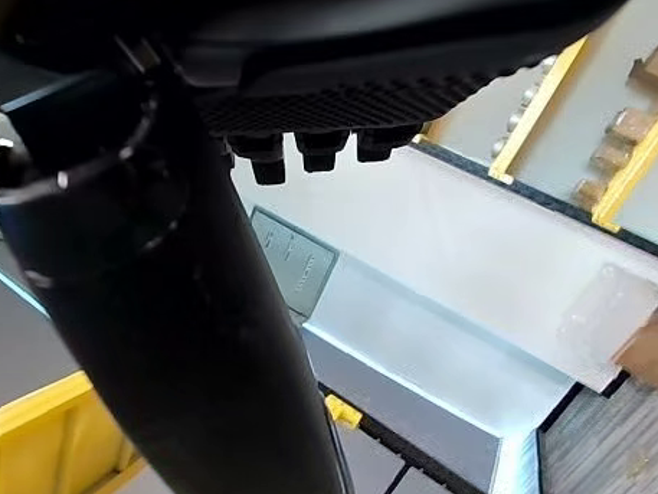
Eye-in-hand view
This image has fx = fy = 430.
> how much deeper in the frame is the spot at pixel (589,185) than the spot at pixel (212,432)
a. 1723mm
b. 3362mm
a.
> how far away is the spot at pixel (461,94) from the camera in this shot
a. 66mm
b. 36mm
a.
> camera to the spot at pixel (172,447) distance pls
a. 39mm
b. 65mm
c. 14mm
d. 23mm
b.
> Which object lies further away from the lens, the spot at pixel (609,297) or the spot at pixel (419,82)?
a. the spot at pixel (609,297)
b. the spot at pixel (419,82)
a.
